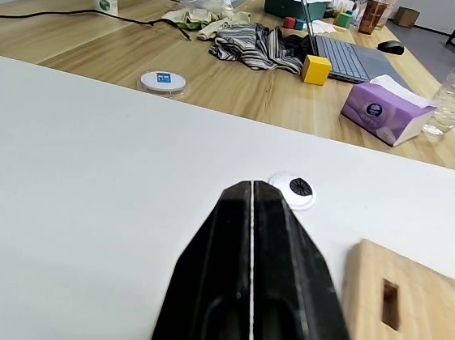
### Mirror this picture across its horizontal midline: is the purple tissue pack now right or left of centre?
Right.

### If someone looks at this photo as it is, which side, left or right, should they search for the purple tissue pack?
Right.

